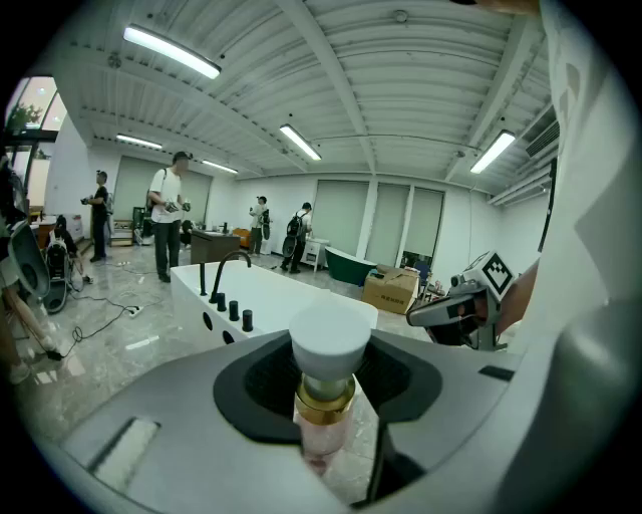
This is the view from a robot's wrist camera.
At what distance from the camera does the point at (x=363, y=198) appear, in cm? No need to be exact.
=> approximately 381 cm
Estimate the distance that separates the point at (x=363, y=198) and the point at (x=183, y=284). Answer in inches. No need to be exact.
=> approximately 158 in
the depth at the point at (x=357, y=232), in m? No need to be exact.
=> approximately 3.95 m
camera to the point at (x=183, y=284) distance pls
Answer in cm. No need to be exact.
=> approximately 78 cm
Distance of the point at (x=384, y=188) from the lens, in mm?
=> approximately 3563 mm
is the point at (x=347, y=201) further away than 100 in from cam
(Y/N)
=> Y
